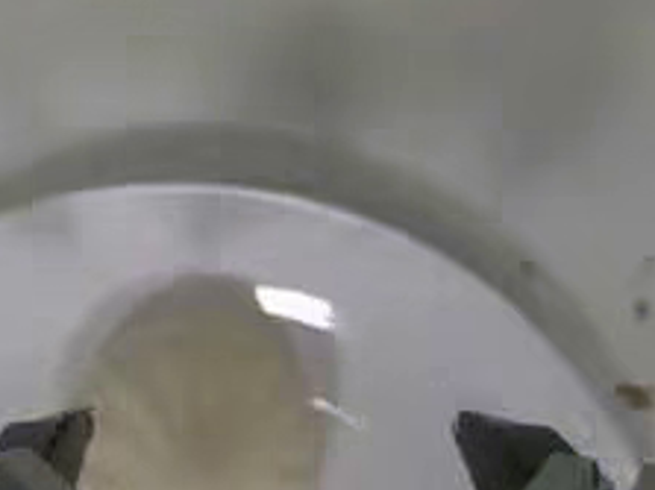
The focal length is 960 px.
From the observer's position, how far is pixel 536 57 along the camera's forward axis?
1.120ft

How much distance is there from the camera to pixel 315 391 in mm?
310

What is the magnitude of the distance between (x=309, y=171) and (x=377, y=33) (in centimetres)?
5.4

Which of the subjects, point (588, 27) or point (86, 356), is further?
point (588, 27)

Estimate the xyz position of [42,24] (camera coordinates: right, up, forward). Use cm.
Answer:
(-9.4, 7.2, 30.4)

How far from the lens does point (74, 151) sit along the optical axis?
0.304 metres

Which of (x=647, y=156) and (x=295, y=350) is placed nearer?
(x=295, y=350)

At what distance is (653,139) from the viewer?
348 millimetres

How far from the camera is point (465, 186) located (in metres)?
0.332

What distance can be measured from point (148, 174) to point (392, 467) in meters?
0.123

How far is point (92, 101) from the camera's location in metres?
0.306

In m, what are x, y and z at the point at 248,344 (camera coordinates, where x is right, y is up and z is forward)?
(-0.026, -0.031, 0.305)

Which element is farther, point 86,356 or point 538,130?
point 538,130

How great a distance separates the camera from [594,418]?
31.7 centimetres

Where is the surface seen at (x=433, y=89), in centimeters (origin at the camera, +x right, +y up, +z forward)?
(3.5, 5.3, 33.2)

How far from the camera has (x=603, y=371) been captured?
1.104ft

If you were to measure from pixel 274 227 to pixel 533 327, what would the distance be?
88mm

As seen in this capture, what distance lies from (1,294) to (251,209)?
81mm

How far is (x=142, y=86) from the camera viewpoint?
0.310 m

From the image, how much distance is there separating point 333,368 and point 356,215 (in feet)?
0.162

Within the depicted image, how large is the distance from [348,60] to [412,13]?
0.029m
